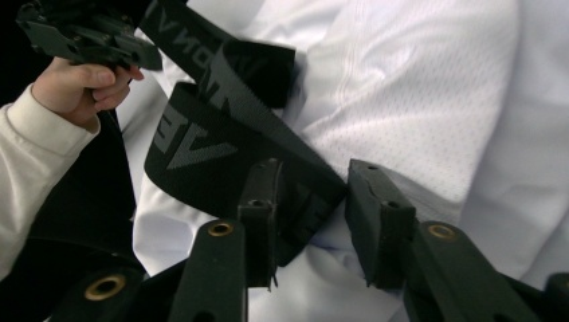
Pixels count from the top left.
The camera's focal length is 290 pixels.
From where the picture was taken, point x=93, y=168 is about 18.5 inches away.
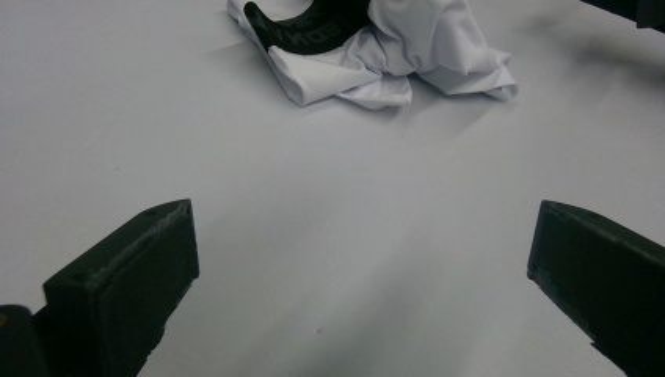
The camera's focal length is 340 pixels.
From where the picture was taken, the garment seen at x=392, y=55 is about 9.3 inches away.
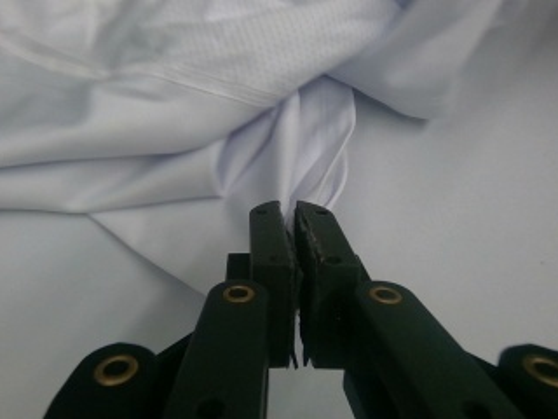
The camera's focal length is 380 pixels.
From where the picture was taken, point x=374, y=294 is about 2.9 inches away.
